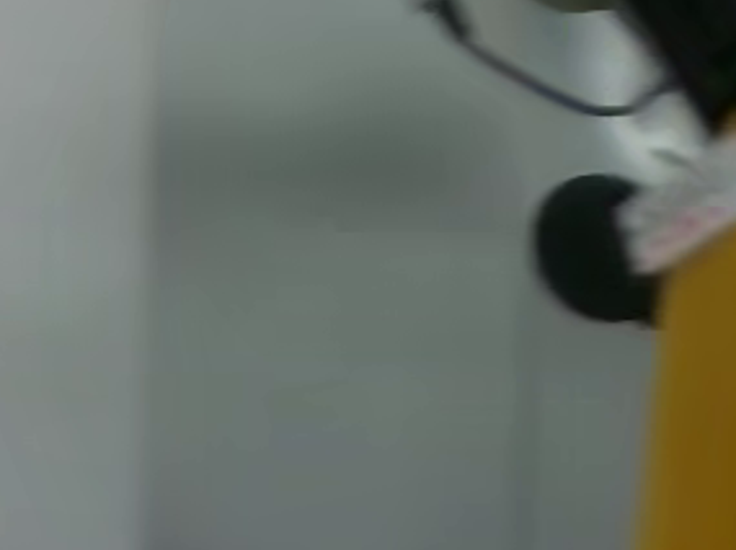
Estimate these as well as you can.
Between the spot at pixel x=236, y=68 and the spot at pixel x=117, y=298, which is further from where the shot was taken? Tell me briefly.
=> It's the spot at pixel x=236, y=68.
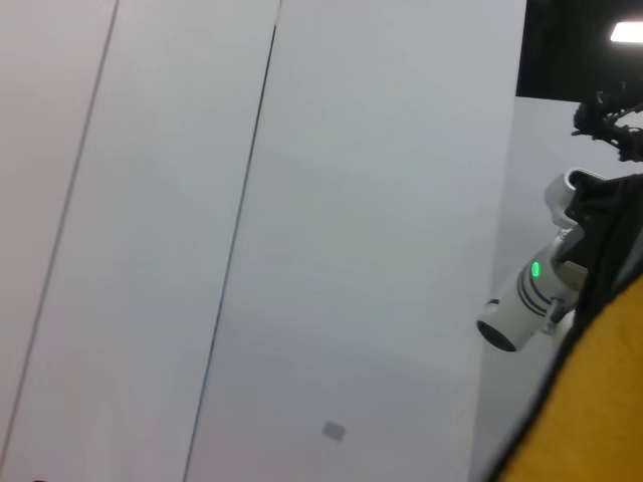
Between the spot at pixel x=537, y=130 and the spot at pixel x=213, y=298, which is further from where the shot was taken? Tell me briefly.
=> It's the spot at pixel x=537, y=130.
